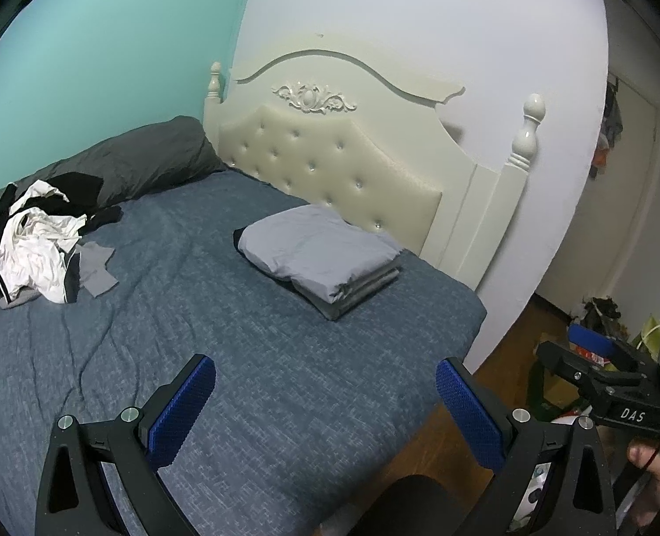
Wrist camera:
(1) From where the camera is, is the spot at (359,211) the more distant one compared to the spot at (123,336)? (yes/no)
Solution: Yes.
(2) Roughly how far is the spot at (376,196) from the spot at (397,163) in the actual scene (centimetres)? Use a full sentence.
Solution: The actual distance between the spot at (376,196) and the spot at (397,163) is close to 12.1 centimeters.
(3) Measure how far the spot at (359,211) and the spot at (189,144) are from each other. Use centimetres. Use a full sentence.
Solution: In the real scene, the spot at (359,211) and the spot at (189,144) are separated by 77.3 centimeters, point to point.
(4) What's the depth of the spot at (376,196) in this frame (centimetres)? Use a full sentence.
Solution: From where the picture was taken, the spot at (376,196) is about 79.8 centimeters away.
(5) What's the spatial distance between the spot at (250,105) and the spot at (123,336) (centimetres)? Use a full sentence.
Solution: In the real scene, the spot at (250,105) and the spot at (123,336) are separated by 103.9 centimeters, point to point.
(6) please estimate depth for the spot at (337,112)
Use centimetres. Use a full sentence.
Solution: The spot at (337,112) appears at a camera distance of 77.9 centimeters.
